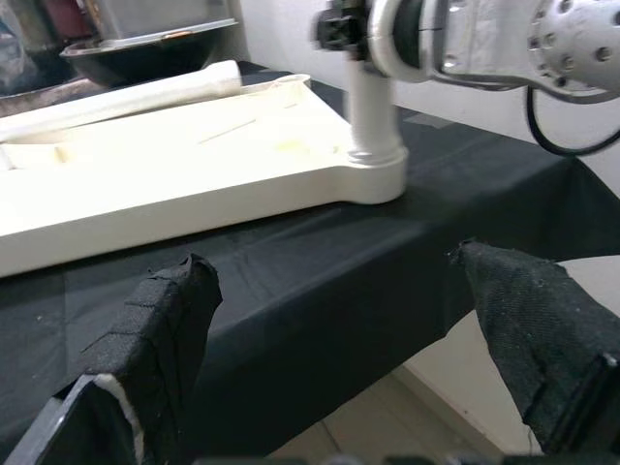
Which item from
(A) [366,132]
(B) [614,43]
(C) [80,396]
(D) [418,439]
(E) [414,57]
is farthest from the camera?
(D) [418,439]

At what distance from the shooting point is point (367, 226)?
316 millimetres

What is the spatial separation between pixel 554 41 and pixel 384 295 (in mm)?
188

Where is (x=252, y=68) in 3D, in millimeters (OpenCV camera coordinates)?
(-134, -388, 893)

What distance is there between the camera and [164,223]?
1.041 feet

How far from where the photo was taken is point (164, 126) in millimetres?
521

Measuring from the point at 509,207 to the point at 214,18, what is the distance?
86.3 cm

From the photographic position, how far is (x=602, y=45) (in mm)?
167

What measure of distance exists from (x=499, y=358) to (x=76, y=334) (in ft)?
0.834

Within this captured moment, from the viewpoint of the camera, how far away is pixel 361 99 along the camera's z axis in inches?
11.72

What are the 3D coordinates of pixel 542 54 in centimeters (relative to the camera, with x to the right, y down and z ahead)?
(11.6, -9.1, 19.1)

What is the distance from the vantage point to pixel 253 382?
0.846 ft

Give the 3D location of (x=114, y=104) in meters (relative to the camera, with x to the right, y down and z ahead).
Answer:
(-0.267, -0.181, 0.528)

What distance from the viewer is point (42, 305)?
0.903 ft

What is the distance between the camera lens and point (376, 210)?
334 millimetres

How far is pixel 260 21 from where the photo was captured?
874 mm

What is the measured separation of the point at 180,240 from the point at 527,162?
33.5 centimetres

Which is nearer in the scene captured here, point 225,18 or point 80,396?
point 80,396

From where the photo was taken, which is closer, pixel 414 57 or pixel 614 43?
pixel 614 43

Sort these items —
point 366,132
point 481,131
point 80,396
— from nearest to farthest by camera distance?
point 80,396
point 366,132
point 481,131

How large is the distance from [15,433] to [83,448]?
19.7cm

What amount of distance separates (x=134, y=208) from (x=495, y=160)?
13.41 inches

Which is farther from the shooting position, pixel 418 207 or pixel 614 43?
pixel 418 207
